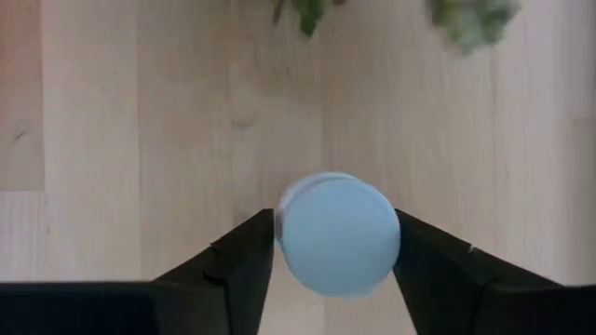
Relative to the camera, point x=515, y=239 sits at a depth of 16.7 cm.
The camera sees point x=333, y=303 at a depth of 16.0 cm.
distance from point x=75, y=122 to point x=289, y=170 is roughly 11.1 cm
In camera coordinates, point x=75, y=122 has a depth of 15.2 cm.
